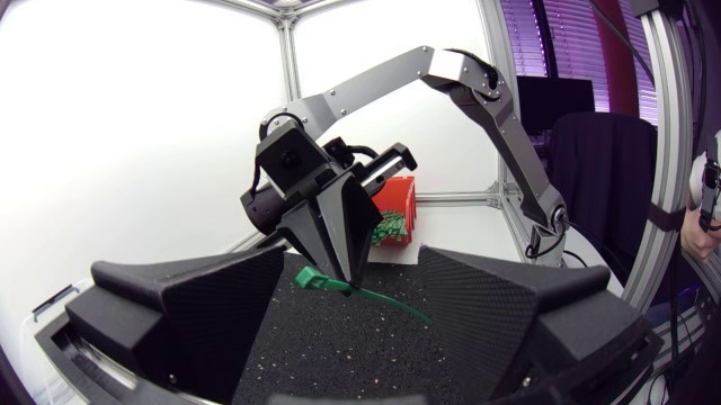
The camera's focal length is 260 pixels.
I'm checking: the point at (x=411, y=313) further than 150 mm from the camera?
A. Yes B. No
A. Yes

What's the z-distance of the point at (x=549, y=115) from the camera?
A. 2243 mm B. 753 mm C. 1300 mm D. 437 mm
C. 1300 mm

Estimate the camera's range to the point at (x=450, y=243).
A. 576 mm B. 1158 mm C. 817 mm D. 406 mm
A. 576 mm

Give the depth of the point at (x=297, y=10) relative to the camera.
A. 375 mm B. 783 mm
B. 783 mm

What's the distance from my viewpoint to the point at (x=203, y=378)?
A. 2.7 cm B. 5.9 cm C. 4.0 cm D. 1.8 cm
C. 4.0 cm

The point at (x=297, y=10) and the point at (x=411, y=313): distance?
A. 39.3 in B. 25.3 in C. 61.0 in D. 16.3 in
A. 39.3 in

